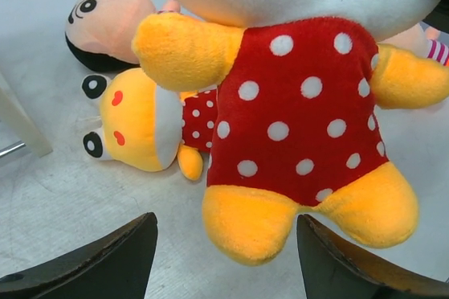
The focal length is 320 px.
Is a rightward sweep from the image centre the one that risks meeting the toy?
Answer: Yes.
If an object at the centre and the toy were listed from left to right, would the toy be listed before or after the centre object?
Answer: After.
